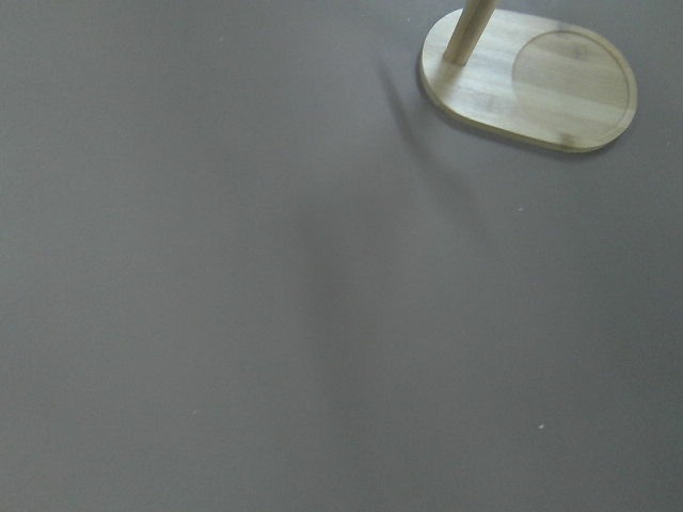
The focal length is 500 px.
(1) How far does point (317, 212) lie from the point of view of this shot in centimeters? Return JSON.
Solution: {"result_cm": 43.7}
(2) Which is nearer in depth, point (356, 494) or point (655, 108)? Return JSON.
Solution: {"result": "point (356, 494)"}
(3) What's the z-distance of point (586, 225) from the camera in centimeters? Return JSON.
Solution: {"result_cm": 45.4}
